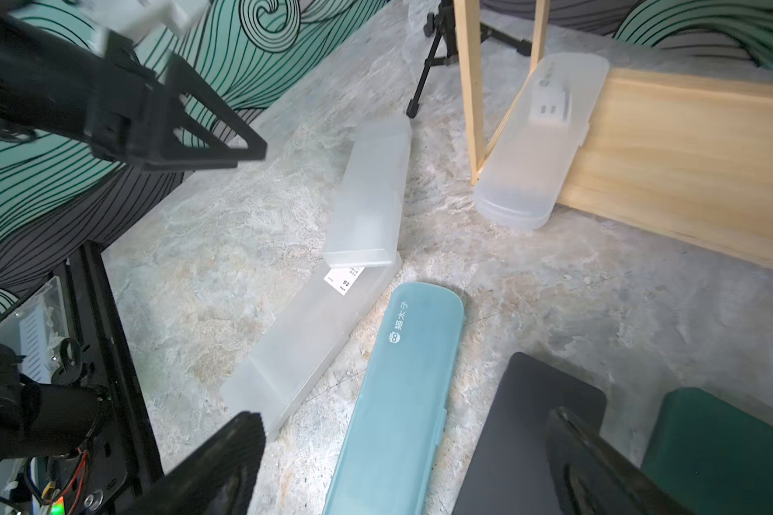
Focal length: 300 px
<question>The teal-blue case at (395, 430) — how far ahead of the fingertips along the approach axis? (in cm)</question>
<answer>The axial distance from the jaws to the teal-blue case at (395, 430) is 9.4cm.</answer>
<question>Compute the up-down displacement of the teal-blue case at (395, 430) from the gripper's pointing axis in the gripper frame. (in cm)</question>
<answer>In the gripper frame, the vertical correction needed to align with the teal-blue case at (395, 430) is 13.5cm down.</answer>
